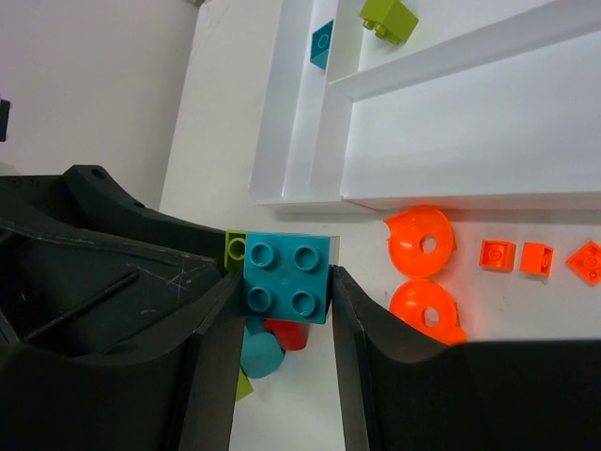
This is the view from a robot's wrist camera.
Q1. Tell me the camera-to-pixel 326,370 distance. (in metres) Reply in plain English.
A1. I'd estimate 0.307 m.

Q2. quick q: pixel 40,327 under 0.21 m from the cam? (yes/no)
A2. yes

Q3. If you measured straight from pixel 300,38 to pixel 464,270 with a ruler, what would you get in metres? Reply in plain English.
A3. Straight line: 0.305 m.

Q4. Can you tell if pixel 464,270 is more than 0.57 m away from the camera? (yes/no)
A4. no

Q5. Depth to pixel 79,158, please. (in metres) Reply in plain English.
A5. Roughly 0.680 m from the viewpoint.

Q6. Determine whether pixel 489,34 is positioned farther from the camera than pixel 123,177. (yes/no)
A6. no

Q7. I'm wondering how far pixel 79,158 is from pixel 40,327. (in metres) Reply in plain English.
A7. Just about 0.641 m.

